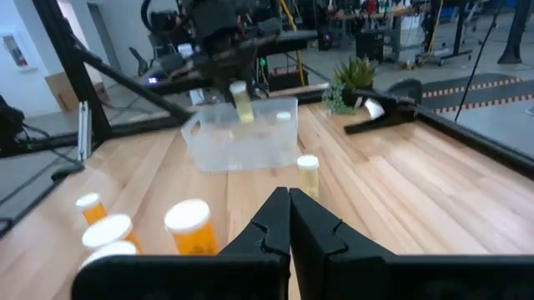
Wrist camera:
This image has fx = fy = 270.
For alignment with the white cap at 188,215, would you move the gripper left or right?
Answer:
Left.
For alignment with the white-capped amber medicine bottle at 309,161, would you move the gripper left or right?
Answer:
Right.
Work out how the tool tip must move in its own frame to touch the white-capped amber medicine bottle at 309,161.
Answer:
Right: 4.5 cm, down: 7.7 cm, forward: 22.1 cm.
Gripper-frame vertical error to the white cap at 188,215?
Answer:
Down: 9.9 cm.
